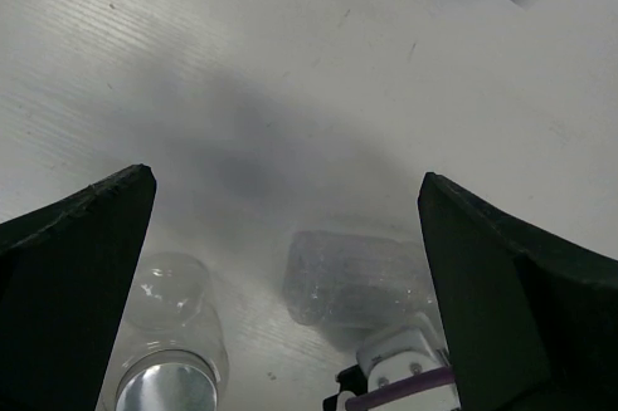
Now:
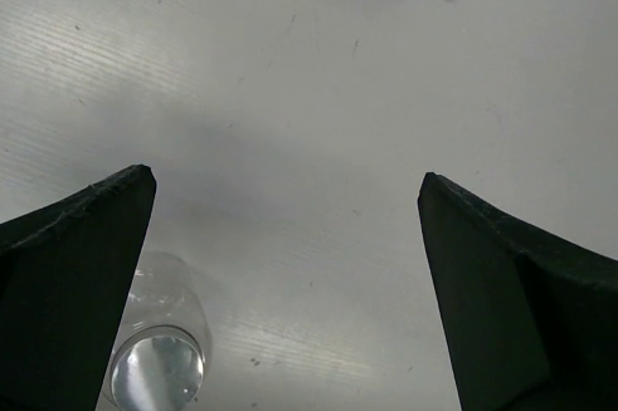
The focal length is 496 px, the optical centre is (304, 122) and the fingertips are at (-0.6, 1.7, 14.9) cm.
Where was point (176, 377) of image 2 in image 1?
[188, 408]
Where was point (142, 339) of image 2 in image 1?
[155, 365]
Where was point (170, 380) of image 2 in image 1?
[182, 410]
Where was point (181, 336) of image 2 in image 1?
[195, 363]
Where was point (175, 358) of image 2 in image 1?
[188, 389]
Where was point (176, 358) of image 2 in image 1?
[189, 389]
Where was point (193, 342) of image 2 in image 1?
[207, 369]
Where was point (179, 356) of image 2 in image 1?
[192, 387]
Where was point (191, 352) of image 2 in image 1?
[205, 383]
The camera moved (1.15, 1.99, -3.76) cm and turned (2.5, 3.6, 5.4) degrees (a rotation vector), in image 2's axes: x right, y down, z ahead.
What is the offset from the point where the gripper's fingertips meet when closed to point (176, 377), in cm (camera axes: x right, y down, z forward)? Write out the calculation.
Same point in image 1: (188, 408)
Lens distortion: small
With the camera's turn undone = (188, 408) rotated by (-2.5, -3.6, -5.4) degrees = (181, 454)
Parallax in y = 454 - 377 = 77 px
Pixels from centre = 454 - 122 = 332 px
Depth = (focal length * move down - pixels from centre * move ahead) / parallax = (496 * 1.99 - 332 * (-3.76)) / 77 = (987.04 - (-1248.32)) / 77 = 2235.36 / 77 = 29.0 cm
Right of the camera ≈ -7.6 cm
Down from the camera ≈ 15.0 cm
From the fingertips = (right, down, depth) - fingertips = (-7.6, 15.0, 29.0) - (-0.6, 1.7, 14.9) = (-7.0, 13.3, 14.1) cm
Would closing now pinch that exact spot? no
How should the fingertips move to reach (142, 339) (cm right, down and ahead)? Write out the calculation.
Same point in image 1: (155, 365)
Lens distortion: small
With the camera's turn undone = (155, 365) rotated by (-2.5, -3.6, -5.4) degrees = (142, 413)
Parallax in y = 413 - 339 = 74 px
Pixels from centre = 413 - 122 = 291 px
Depth = (focal length * move down - pixels from centre * move ahead) / parallax = (496 * 1.99 - 291 * (-3.76)) / 74 = (987.04 - (-1094.16)) / 74 = 2081.2 / 74 = 28.1 cm
Right of the camera ≈ -9.3 cm
Down from the camera ≈ 12.4 cm
From the fingertips = (right, down, depth) - fingertips = (-9.3, 12.4, 28.1) - (-0.6, 1.7, 14.9) = (-8.7, 10.7, 13.2) cm
Would closing now pinch that exact spot? no
